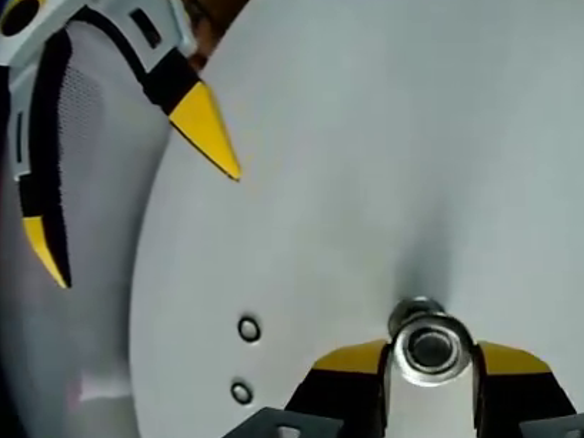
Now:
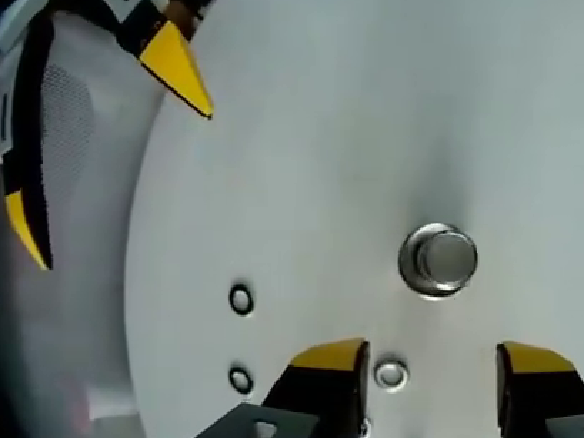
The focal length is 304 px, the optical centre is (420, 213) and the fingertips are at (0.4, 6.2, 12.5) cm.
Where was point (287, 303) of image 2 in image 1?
[288, 337]
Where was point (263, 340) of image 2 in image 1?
[265, 363]
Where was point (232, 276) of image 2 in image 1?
[240, 309]
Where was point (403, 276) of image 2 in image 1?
[390, 334]
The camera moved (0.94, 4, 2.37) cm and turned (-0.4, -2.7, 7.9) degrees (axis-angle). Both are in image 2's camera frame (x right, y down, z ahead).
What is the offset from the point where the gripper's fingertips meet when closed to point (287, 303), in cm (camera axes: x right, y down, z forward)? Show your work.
Match in image 1: (288, 337)
Lens distortion: too large to triangulate
Estimated depth ~ 15.0 cm
Right of the camera ~ -7.3 cm
Down from the camera ~ 5.0 cm
From the fingertips = (right, down, depth) - fingertips = (-7.3, 5.0, 15.0) - (0.4, 6.2, 12.5) = (-7.7, -1.2, 2.5) cm
Would closing now pinch that exact spot? no
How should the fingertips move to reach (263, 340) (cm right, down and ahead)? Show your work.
Match in image 1: (265, 363)
Lens distortion: large, but it has little effect on this depth
Without the rotation = (265, 363) rotated by (0.4, 2.7, -7.9) degrees = (304, 376)
Parallax in x = 304 - 263 = 41 px
Pixels from centre = 304 - 420 = -116 px
Depth = (focal length * move right - pixels from centre * move ahead) / parallax = (304 * 0.94 - (-116) * 2.37) / 41 = (285.76 - (-274.92)) / 41 = 560.68 / 41 = 13.7 cm
Right of the camera ~ -8.5 cm
Down from the camera ~ 6.9 cm
From the fingertips = (right, down, depth) - fingertips = (-8.5, 6.9, 13.7) - (0.4, 6.2, 12.5) = (-8.9, 0.7, 1.2) cm
Would closing now pinch that exact spot? no
